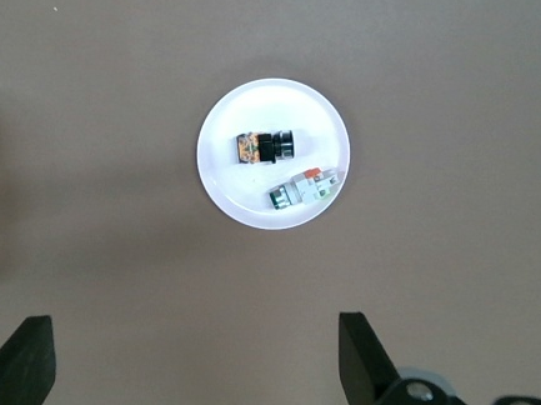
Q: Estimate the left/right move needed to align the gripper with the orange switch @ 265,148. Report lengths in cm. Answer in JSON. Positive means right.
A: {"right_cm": 6.0}
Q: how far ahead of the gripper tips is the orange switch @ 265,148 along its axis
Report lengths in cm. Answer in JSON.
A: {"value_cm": 41.4}
